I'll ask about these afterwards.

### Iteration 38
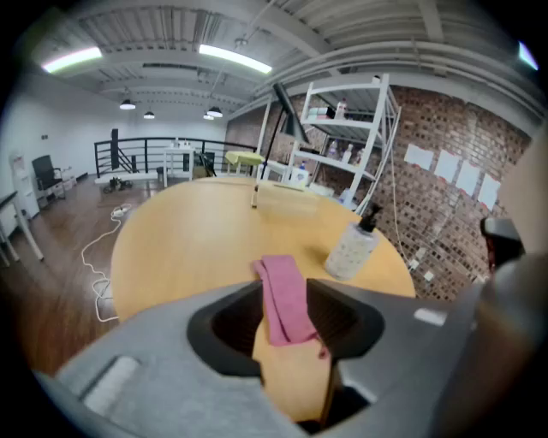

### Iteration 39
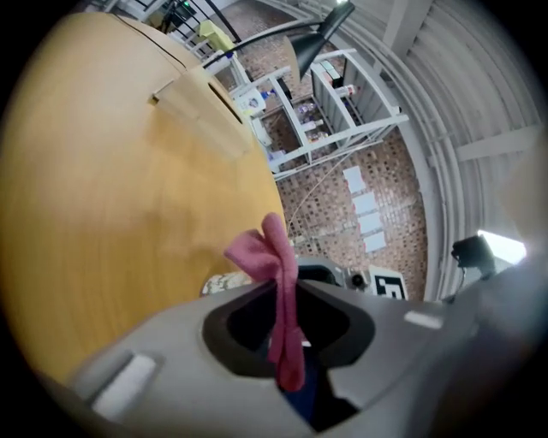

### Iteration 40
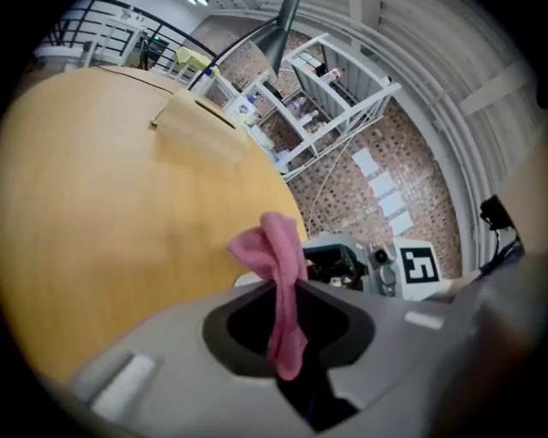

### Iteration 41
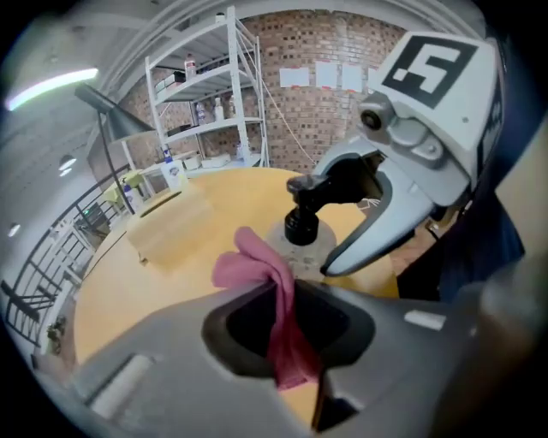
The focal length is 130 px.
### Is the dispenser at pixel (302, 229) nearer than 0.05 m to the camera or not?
nope

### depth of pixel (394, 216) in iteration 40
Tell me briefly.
Maybe 1.145 m.

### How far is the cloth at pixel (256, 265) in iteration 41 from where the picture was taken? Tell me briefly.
Looks like 0.107 m.

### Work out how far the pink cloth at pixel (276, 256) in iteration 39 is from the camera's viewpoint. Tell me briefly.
I'd estimate 0.107 m.

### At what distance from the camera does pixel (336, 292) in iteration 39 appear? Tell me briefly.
Roughly 0.071 m from the viewpoint.

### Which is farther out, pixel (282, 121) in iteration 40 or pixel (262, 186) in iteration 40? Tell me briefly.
Pixel (282, 121) in iteration 40 sits farther back.

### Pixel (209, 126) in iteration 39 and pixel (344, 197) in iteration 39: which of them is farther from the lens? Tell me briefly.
pixel (344, 197) in iteration 39

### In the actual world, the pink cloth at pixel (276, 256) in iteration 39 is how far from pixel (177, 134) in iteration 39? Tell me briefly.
Somewhere around 0.277 m.

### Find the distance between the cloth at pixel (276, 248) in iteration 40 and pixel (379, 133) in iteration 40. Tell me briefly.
roughly 1.730 m

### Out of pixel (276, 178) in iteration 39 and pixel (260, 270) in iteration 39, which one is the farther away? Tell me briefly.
Pixel (276, 178) in iteration 39 is further.

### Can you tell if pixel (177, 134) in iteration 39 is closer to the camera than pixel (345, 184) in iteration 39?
yep

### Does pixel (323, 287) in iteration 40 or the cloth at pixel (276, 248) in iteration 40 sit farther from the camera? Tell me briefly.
the cloth at pixel (276, 248) in iteration 40

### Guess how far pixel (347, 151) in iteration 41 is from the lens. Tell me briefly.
Roughly 0.107 m.

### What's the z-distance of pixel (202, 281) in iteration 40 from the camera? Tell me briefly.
That's 0.155 m.

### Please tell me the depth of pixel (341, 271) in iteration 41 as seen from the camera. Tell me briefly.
The depth is 0.088 m.

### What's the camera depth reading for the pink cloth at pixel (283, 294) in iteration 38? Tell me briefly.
0.192 m from the camera.

